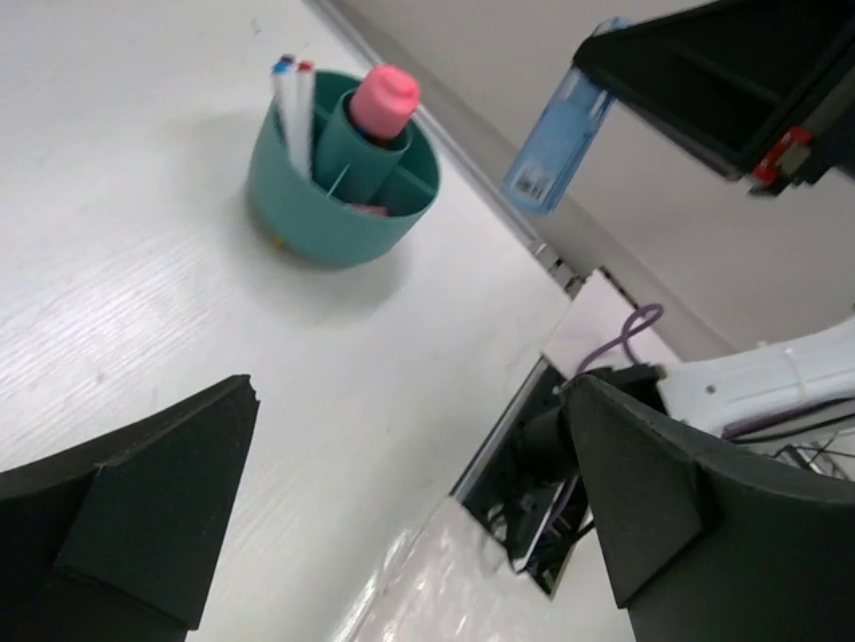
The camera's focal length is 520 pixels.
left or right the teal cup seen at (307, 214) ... left
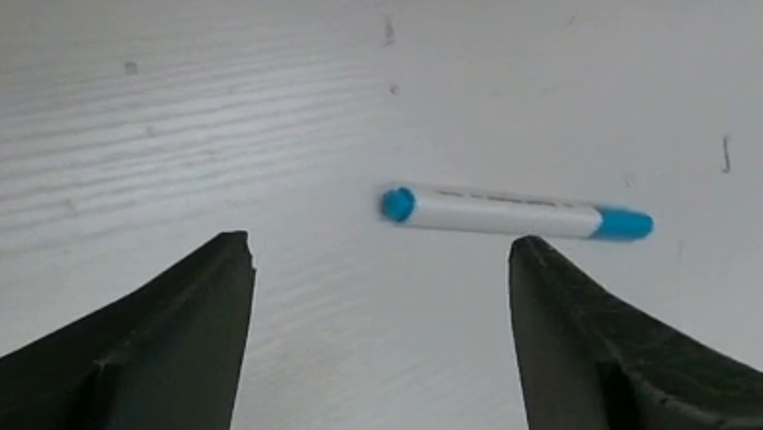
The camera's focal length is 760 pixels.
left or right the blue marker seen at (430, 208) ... right
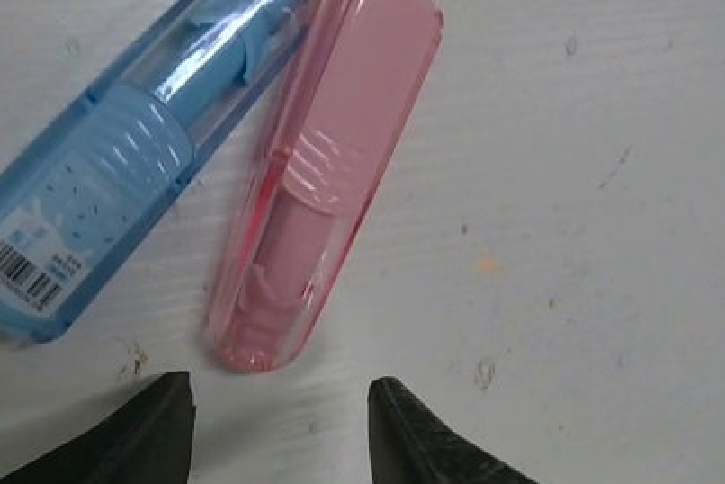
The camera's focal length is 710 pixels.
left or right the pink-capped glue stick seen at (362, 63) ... right
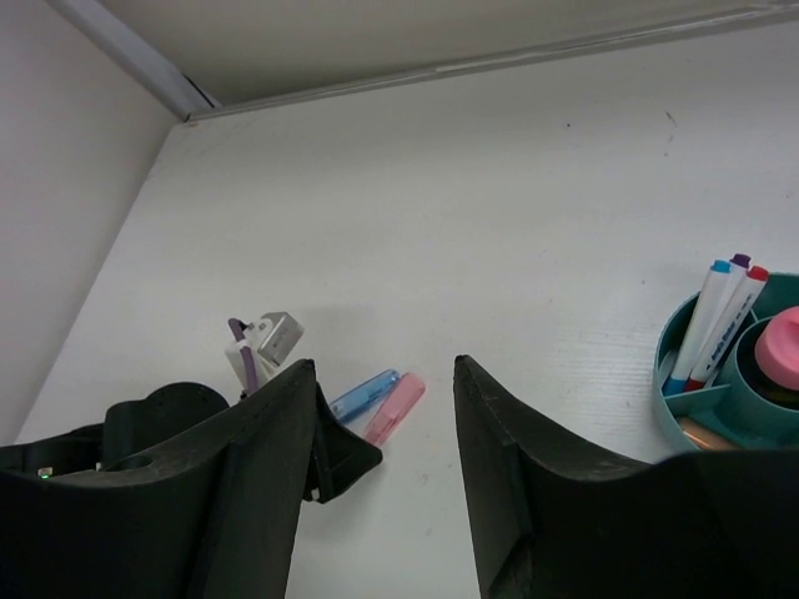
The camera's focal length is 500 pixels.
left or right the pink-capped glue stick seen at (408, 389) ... right
